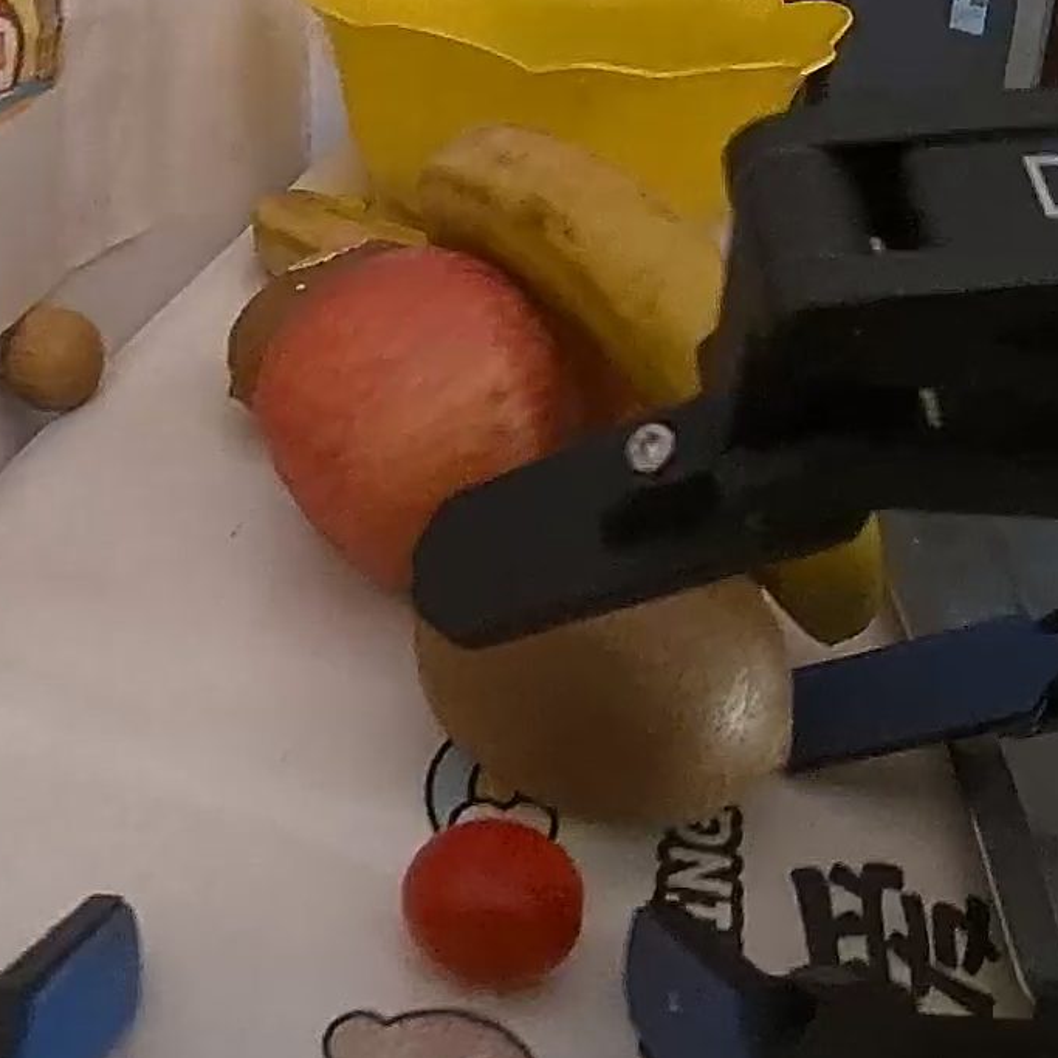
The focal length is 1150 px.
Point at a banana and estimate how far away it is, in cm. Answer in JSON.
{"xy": [626, 270], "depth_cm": 19.1}
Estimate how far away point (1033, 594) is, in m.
0.24
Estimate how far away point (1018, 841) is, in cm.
17.7
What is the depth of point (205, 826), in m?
0.19
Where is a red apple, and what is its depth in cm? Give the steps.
Position in the image: (420, 375)
Edge pixels: (296, 501), (518, 292)
Apparent size = √((518 − 296)² + (501 − 292)²) = 305 px
Actual size ≈ 5.7 cm
Depth = focal length × actual size / apparent size = 1150 × 5.7 / 305 = 21.5 cm
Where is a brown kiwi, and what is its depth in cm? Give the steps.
Position in the image: (652, 711)
Edge pixels: (450, 735), (790, 690)
Apparent size = √((790 − 450)² + (735 − 690)²) = 343 px
Actual size ≈ 5.5 cm
Depth = focal length × actual size / apparent size = 1150 × 5.5 / 343 = 18.4 cm
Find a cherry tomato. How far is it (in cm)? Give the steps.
Position in the image: (490, 893)
Edge pixels: (432, 839), (557, 964)
Apparent size = √((557 − 432)² + (964 − 839)²) = 177 px
Actual size ≈ 2.5 cm
Depth = focal length × actual size / apparent size = 1150 × 2.5 / 177 = 16.2 cm
